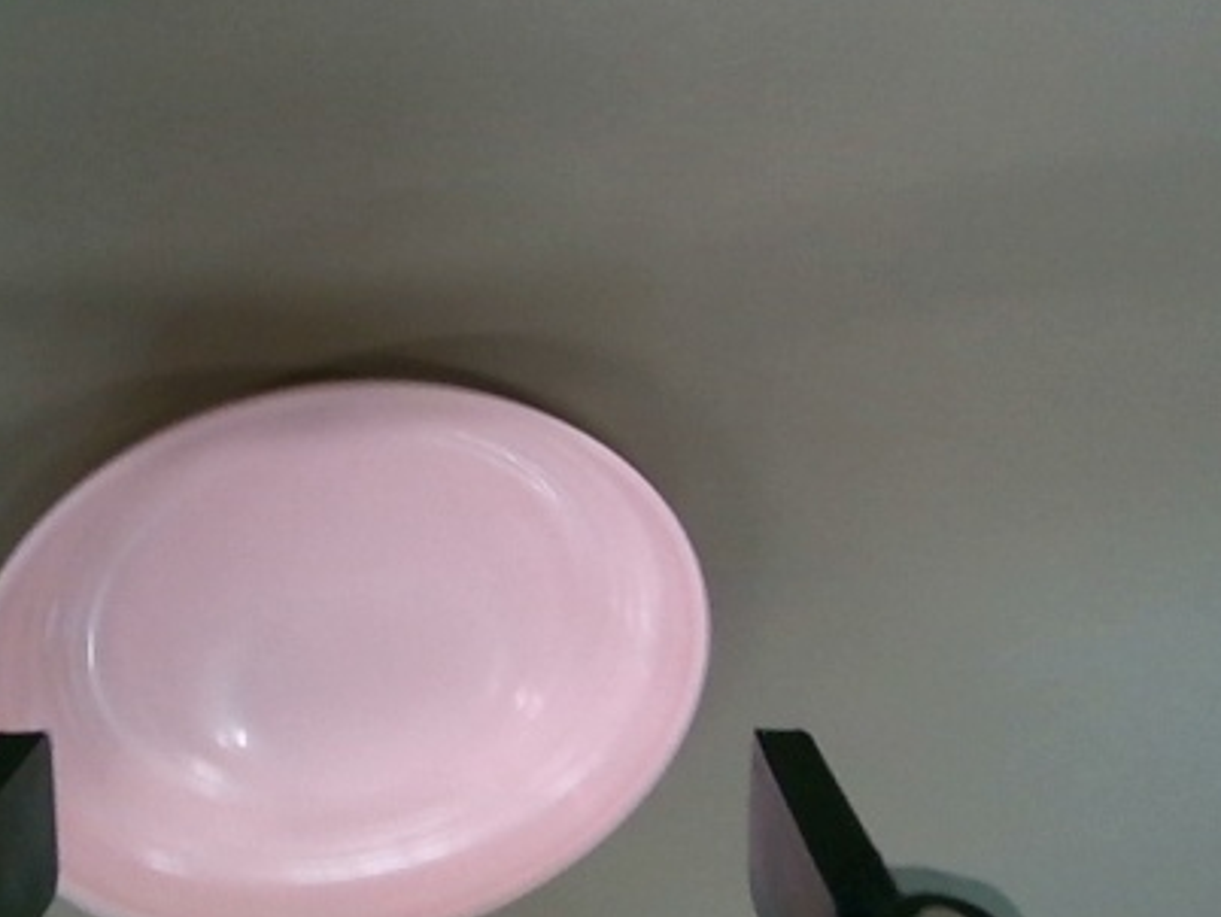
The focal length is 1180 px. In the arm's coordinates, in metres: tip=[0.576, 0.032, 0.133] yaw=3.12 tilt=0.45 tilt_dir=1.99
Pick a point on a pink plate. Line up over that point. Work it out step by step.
Pink plate: pixel (353, 648)
Where the gripper would land: (317, 302)
Offset right in the picture ~ 0.001 m
Offset up in the picture ~ -0.109 m
Picture right, in the arm's axes = (cos(yaw), sin(yaw)) = (cos(3.12), sin(3.12)) = (-1.000, 0.022)
Picture up, in the arm's axes = (-sin(yaw), cos(yaw)) = (-0.022, -1.000)
Move = offset right * picture right + offset up * picture up = 0.001 * (-1.000, 0.022) + (-0.109) * (-0.022, -1.000) = (0.001, 0.109) m
Goal = tip + move = (0.576, 0.032) + (0.001, 0.109) = (0.577, 0.141) m
Distance to move = sqrt(0.001**2 + 0.109**2) = 0.109 m
Lined up already (within 0.02 m)? 0.109 >= 0.02, so no
